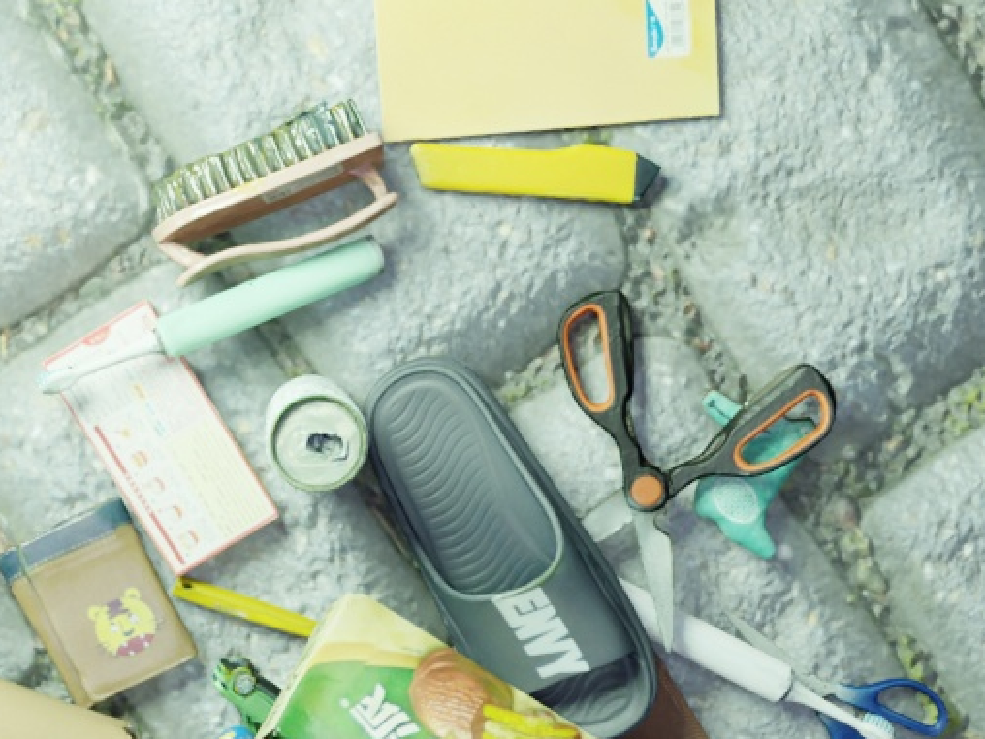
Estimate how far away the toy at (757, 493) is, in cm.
112.0
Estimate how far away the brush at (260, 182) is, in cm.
105.7
